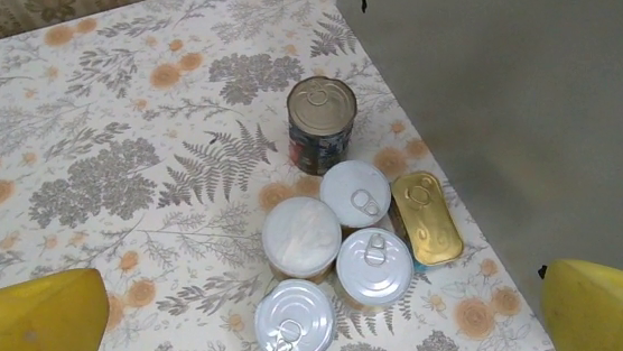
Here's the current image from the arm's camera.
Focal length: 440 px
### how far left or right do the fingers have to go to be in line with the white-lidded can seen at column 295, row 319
Left by 2.1 cm

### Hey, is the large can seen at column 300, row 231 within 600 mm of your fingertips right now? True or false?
True

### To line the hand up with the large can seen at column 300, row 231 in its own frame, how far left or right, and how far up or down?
Left by 1.7 cm, down by 19.9 cm

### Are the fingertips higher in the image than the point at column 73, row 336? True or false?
True

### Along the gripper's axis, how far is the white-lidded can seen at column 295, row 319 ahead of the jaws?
21.2 cm

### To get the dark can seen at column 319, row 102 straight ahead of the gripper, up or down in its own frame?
Down

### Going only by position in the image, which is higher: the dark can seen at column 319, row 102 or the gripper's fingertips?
The dark can seen at column 319, row 102

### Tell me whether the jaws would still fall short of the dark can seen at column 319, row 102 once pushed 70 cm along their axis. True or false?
False

